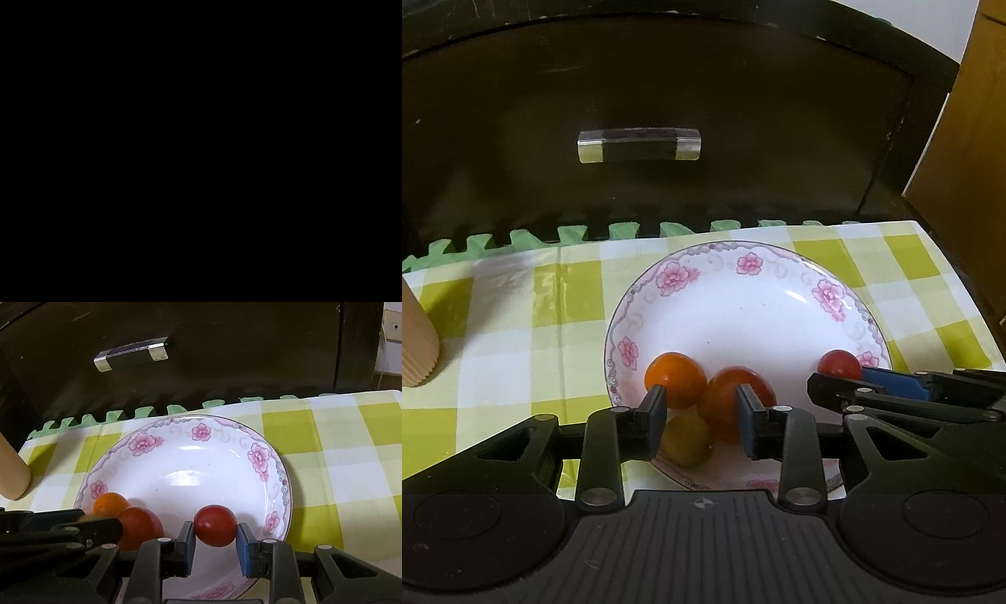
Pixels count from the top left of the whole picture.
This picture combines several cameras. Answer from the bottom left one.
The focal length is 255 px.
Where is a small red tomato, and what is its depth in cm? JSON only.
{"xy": [215, 525], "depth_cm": 14.0}
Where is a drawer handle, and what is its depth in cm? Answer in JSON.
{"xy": [130, 354], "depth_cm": 24.6}
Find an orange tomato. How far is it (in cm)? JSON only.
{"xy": [109, 501], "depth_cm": 18.9}
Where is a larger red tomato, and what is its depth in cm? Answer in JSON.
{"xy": [140, 526], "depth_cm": 16.6}
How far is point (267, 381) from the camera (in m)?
0.276
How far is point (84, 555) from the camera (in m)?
0.082
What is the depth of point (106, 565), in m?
0.075
